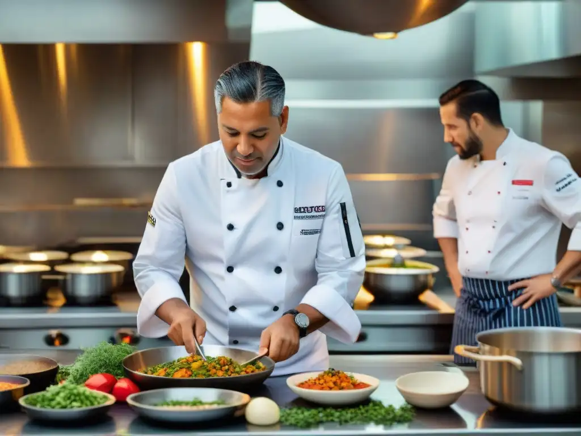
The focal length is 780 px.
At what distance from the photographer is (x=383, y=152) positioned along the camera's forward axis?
14.8 feet

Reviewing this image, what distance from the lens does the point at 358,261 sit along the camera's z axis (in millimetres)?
2467

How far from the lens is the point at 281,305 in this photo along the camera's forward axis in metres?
2.45

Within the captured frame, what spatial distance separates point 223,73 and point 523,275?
1808 millimetres

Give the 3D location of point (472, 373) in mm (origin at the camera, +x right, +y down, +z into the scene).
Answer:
(529, 450, 2260)

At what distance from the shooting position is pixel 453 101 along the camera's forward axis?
3473 mm

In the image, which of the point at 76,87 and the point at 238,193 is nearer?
the point at 238,193

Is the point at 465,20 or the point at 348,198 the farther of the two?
the point at 465,20

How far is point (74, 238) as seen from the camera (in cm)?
423

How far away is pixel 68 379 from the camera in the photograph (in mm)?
2025

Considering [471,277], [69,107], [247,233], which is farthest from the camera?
[69,107]

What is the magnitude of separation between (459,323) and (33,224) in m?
2.29

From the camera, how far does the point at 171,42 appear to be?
3570 mm

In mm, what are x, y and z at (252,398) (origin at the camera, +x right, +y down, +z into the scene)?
(-95, 453, 1958)

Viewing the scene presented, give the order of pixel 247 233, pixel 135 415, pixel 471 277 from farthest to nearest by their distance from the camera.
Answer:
pixel 471 277, pixel 247 233, pixel 135 415

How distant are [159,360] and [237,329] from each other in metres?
0.38

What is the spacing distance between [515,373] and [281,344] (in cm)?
61

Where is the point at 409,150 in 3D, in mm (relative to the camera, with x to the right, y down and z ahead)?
(690, -389, 4500)

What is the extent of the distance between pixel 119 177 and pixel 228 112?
2.28 m

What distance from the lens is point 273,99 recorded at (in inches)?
84.0

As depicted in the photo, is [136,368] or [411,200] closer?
[136,368]

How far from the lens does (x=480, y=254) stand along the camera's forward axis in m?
3.41

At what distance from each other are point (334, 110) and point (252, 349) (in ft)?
7.98
